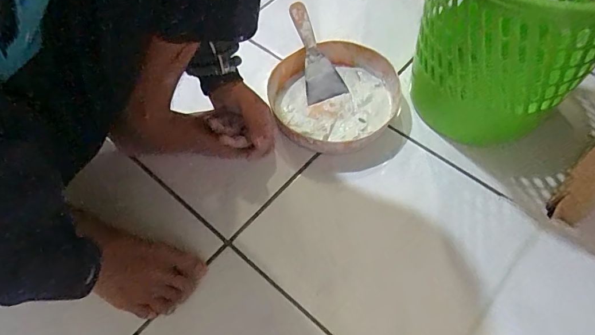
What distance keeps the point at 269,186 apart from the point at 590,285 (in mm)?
410

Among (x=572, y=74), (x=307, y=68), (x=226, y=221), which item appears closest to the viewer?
(x=572, y=74)

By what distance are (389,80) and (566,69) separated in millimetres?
236

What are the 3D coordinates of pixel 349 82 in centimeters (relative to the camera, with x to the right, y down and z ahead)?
(8.4, -13.8, 67.0)

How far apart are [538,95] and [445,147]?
14.1cm

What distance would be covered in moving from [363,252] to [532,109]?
0.277 metres

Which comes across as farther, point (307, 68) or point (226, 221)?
point (307, 68)

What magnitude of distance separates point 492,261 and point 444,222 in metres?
0.074

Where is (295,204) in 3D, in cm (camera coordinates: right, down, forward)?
(-0.3, 5.2, 56.5)

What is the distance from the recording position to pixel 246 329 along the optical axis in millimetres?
492

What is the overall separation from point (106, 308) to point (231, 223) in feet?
0.603

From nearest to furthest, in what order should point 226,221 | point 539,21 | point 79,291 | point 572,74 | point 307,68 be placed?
point 79,291 → point 539,21 → point 572,74 → point 226,221 → point 307,68

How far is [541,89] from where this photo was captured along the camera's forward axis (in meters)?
0.483

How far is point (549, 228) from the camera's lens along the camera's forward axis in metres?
0.529

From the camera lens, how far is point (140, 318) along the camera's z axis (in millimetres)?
485

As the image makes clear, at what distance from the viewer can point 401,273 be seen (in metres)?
0.506

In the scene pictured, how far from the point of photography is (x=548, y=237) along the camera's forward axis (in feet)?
1.705

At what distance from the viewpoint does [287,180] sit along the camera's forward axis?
58.5 centimetres

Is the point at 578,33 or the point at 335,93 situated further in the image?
the point at 335,93

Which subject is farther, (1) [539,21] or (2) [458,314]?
(2) [458,314]

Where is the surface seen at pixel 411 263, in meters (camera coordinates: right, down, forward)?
(0.142, 0.120, 0.510)

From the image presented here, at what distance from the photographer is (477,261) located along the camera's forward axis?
514mm

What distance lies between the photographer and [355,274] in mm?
513
